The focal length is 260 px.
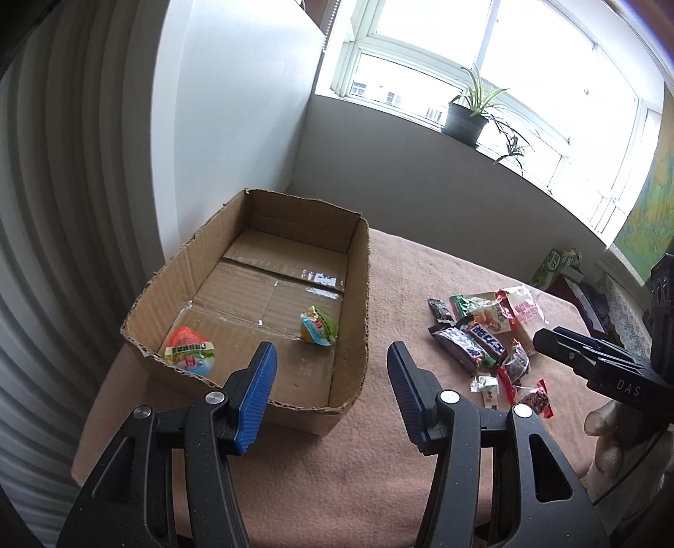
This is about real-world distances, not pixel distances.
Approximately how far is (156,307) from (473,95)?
97.6 cm

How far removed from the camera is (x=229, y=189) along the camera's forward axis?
14.75 inches

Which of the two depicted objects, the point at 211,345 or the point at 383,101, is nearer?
the point at 211,345

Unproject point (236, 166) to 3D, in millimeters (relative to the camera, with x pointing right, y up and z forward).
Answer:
(-155, 183, 373)

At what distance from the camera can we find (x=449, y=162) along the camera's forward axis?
2.362 ft

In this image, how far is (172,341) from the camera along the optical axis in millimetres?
184

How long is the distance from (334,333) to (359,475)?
5.32 inches

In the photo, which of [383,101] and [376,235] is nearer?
[376,235]

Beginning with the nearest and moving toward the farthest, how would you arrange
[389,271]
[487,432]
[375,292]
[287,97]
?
1. [487,432]
2. [375,292]
3. [389,271]
4. [287,97]

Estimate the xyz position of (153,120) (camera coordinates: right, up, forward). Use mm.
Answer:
(-145, 129, 143)

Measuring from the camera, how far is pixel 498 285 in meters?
0.422

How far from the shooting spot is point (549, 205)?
72.2 cm

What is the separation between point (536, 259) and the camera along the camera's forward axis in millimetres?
879

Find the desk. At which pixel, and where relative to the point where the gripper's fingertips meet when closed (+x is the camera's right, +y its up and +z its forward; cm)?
(400, 443), offset (5.8, -10.3, 5.1)

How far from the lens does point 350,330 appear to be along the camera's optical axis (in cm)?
22.2

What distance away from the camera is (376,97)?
1224 millimetres

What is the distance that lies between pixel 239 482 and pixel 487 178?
97.1 centimetres

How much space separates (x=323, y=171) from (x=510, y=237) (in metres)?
0.757
